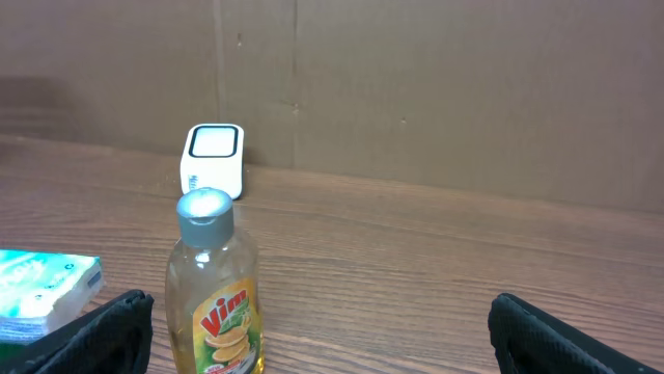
how far away is the spot at [447, 225] from the spot at [552, 138]
A: 0.14m
B: 0.09m
C: 0.24m
C
how far away is the spot at [50, 140] from the spot at [527, 193]
A: 0.96m
B: 0.52m
C: 1.79m
A
how far away is the spot at [16, 258] from the spot at [97, 233]
A: 0.40m
B: 0.24m
C: 0.68m
D: 0.14m
B
What margin of depth does the spot at [50, 140] have over the spot at [552, 138]?
A: 0.27m
B: 0.11m
C: 0.17m
D: 0.07m
C
